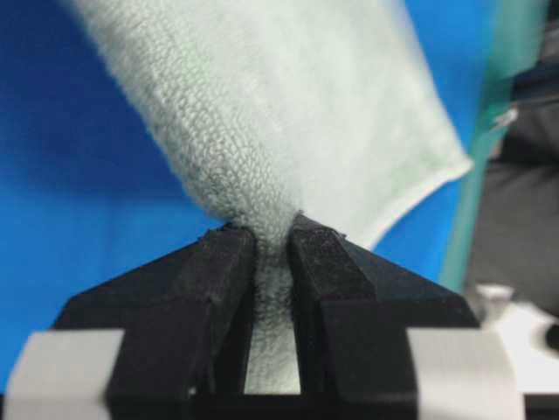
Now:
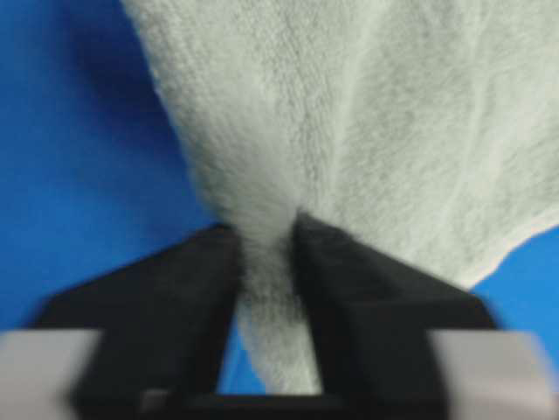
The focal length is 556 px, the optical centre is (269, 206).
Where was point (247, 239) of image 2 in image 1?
moved
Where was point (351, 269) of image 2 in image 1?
on the gripper
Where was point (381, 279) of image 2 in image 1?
on the gripper
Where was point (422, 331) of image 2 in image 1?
on the gripper
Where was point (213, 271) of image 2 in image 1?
on the gripper
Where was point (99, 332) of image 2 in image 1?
on the gripper
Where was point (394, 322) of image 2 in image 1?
on the gripper
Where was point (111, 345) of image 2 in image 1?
on the gripper
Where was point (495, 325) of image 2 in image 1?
on the gripper
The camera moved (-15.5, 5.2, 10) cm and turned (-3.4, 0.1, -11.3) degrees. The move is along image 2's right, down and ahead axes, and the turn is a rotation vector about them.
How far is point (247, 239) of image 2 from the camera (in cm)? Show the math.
Match in image 1: it moved, so can't triangulate
Depth by eye ≈ 14.9 cm
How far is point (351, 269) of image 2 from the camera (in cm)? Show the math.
Match in image 1: it moves with the camera, so can't triangulate
Depth by eye ≈ 12.2 cm
